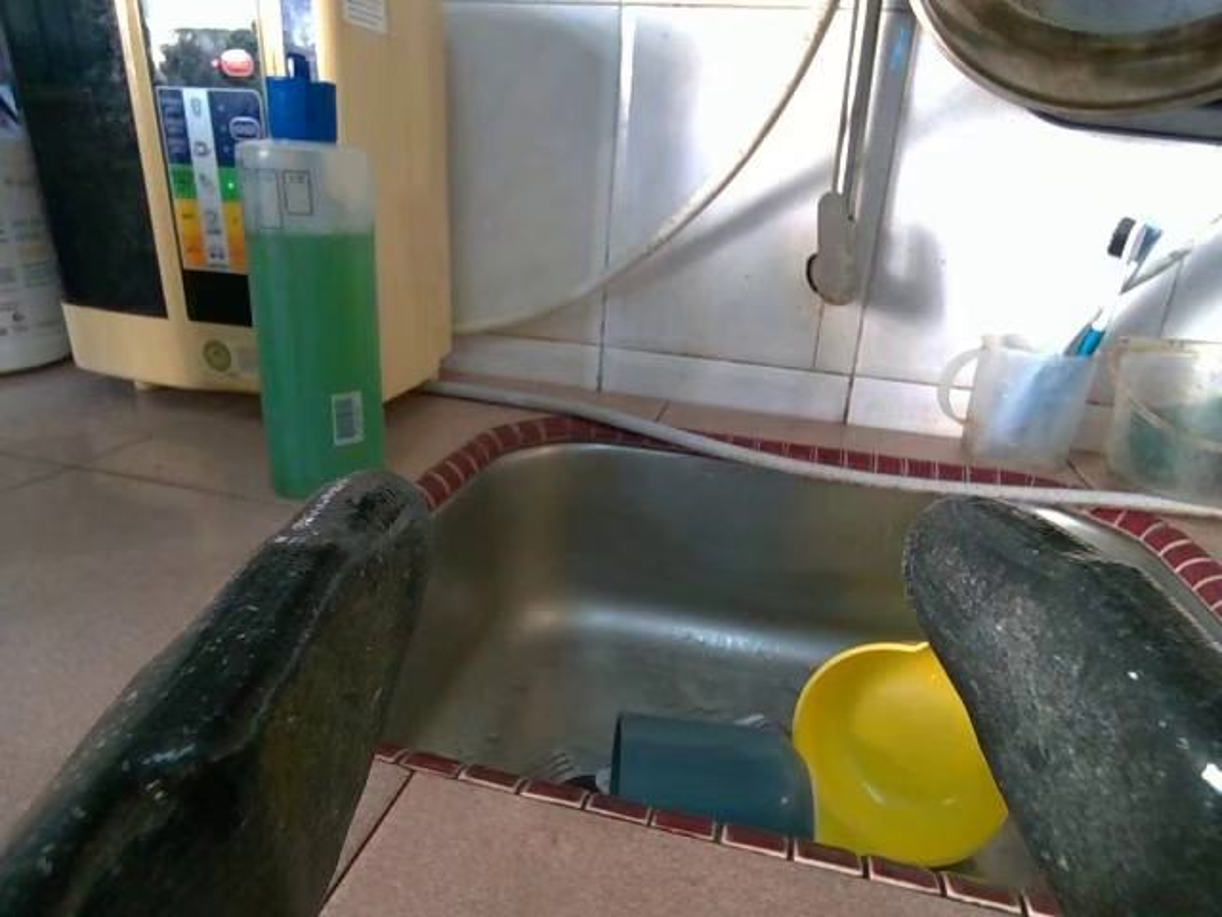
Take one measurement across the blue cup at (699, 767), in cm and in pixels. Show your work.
True span ≈ 9.6 cm
Opposite edges: (613, 750), (812, 790)
Span in pixels = √((812 − 613)² + (790 − 750)²) = 203 px
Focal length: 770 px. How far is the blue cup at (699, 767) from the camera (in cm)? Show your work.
Distance from the camera = focal length × true span / span in pixels = 770 × 9.6 / 203 = 36.4 cm
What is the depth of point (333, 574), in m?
0.072
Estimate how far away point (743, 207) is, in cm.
54.7
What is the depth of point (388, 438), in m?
0.483
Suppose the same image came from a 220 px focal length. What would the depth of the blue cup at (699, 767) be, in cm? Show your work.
Distance from the camera = focal length × true span / span in pixels = 220 × 9.6 / 203 = 10.4 cm
